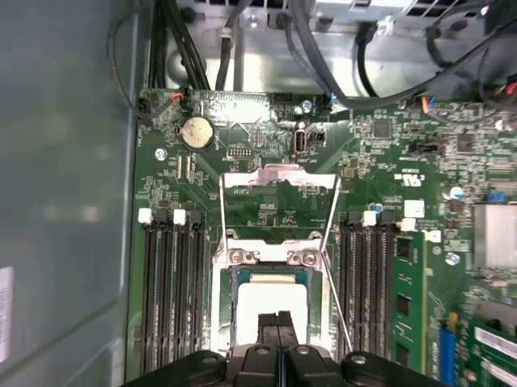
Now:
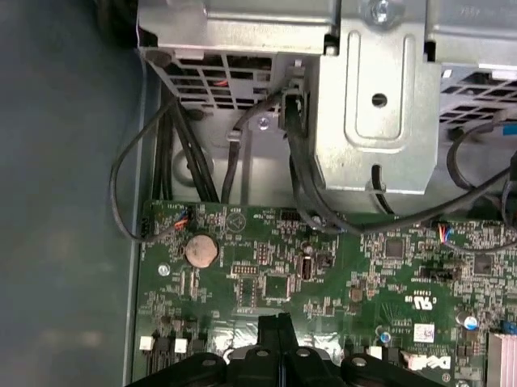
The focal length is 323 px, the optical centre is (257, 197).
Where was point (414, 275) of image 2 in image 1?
[402, 154]
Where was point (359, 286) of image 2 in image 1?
[351, 165]
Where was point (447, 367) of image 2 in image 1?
[437, 240]
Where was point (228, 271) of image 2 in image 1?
[224, 154]
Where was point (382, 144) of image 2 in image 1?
out of view
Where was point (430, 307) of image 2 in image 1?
[418, 184]
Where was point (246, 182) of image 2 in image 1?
[238, 77]
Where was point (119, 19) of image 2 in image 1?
out of view
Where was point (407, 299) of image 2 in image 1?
[396, 177]
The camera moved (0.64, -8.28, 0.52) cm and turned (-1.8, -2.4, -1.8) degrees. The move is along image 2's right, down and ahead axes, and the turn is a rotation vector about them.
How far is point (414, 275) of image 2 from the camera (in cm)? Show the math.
Match in image 1: (402, 154)
Lens distortion: small
Corrected for the turn = (402, 154) rotated by (1.8, 2.4, 1.8) degrees = (421, 148)
Shift in y = 148 - 275 = -127 px
Pixels from centre = 148 - 197 = -49 px
Depth = (focal length * move down - pixels from centre * move ahead) / shift = (323 * (-8.28) - (-49) * 0.52) / (-127) = (-2674.44 - (-25.48)) / (-127) = -2648.96 / (-127) = 20.9 cm
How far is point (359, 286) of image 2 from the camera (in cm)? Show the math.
Match in image 1: (351, 165)
Lens distortion: small
Corrected for the turn = (351, 165) rotated by (1.8, 2.4, 1.8) degrees = (367, 157)
Shift in y = 157 - 286 = -129 px
Pixels from centre = 157 - 197 = -40 px
Depth = (focal length * move down - pixels from centre * move ahead) / shift = (323 * (-8.28) - (-40) * 0.52) / (-129) = (-2674.44 - (-20.8)) / (-129) = -2653.64 / (-129) = 20.6 cm
